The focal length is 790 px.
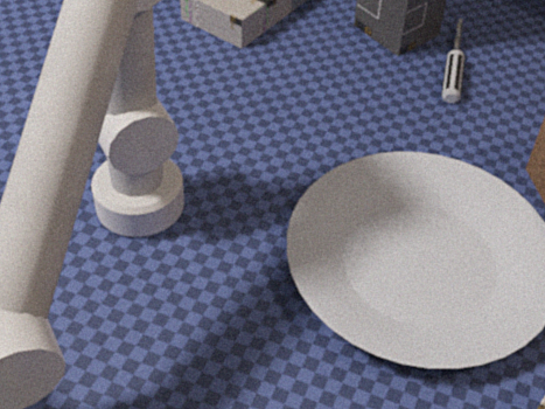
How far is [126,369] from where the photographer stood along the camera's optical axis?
0.573 m

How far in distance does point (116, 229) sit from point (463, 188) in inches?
11.75

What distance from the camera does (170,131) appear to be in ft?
1.944

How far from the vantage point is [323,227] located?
2.140ft

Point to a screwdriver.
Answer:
[454, 69]

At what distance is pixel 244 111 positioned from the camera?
2.511 feet

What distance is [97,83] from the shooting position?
47.5 cm

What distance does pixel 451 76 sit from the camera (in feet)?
2.575

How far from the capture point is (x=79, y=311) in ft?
1.988

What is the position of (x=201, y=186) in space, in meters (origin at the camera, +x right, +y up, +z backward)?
(-0.062, 0.016, -0.696)

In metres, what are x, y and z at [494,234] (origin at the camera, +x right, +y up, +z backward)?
(0.188, -0.025, -0.658)

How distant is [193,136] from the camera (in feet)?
2.426
